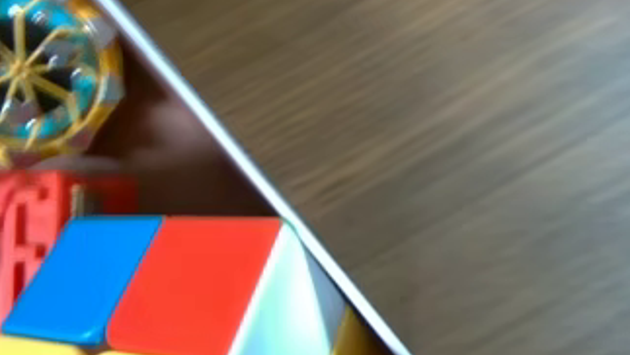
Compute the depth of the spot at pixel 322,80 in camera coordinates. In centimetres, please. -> about 19.6 centimetres
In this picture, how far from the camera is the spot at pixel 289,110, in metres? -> about 0.195 metres
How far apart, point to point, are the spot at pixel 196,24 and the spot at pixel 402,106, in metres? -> about 0.069 metres
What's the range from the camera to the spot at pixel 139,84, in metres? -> about 0.196 metres
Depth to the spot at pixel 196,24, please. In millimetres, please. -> about 198 millimetres
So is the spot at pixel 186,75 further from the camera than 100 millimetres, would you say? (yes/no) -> yes
